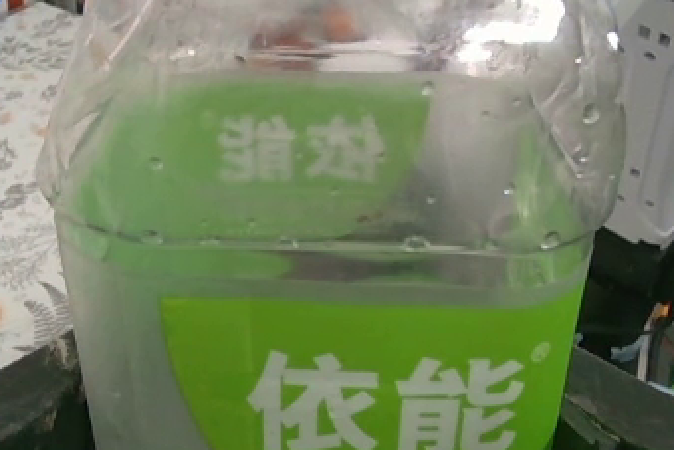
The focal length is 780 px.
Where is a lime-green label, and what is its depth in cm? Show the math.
Location: (387, 429)
Opposite edges: (214, 448), (549, 440)
Apparent size = √((549 - 214)² + (448 - 440)²) = 335 px
True size ≈ 3.8 cm
Depth = focal length · true size / apparent size = 780 · 3.8 / 335 = 8.8 cm
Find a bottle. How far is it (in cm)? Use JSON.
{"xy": [334, 149], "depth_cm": 7.3}
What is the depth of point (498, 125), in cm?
7.3
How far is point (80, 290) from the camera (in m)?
0.083
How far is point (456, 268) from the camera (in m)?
0.076
